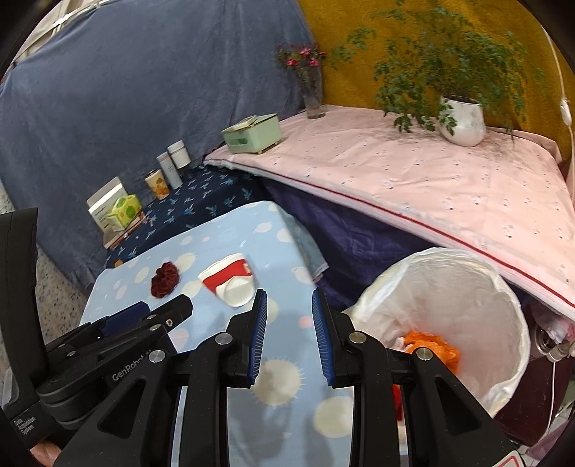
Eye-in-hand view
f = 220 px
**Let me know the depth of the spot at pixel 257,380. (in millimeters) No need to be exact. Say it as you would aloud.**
Two hundred thirty-one millimetres

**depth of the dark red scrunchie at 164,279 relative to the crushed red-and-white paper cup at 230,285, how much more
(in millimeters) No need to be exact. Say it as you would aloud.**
Seventy-eight millimetres

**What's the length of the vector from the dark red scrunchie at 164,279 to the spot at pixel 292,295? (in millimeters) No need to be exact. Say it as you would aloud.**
Two hundred fifty-six millimetres

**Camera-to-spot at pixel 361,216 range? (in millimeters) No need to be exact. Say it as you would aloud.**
Six hundred twenty-eight millimetres

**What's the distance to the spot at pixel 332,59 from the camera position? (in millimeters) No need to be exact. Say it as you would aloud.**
Eight hundred five millimetres

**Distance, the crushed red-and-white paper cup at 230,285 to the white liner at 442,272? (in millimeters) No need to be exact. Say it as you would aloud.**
Three hundred thirteen millimetres

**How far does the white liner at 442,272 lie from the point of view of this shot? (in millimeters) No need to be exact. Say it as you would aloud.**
Two hundred seventy-three millimetres

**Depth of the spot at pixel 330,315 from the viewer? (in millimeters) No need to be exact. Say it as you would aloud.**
Ninety-six millimetres

